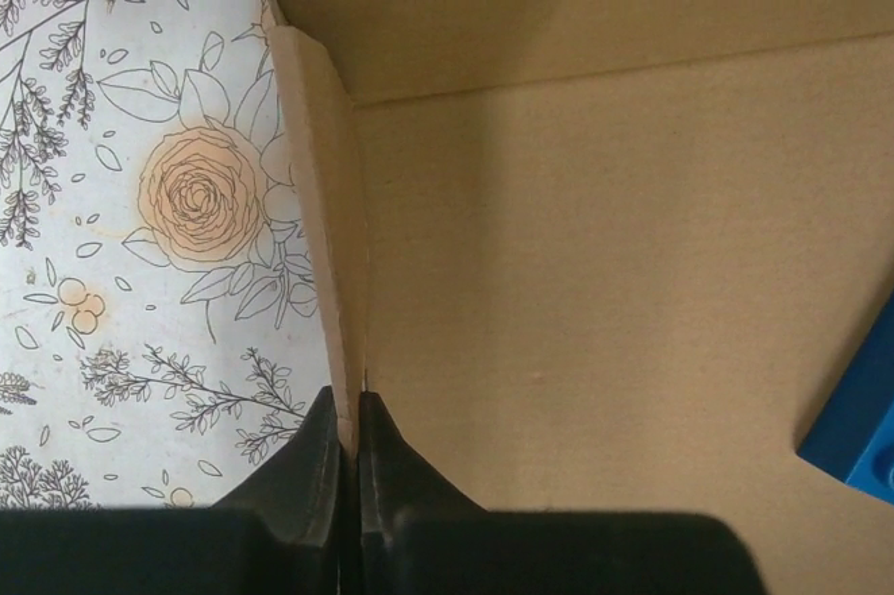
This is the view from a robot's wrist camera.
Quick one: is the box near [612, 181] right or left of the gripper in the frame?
right
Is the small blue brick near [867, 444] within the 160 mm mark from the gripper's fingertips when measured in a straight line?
yep
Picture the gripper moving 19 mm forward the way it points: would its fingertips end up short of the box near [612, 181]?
yep
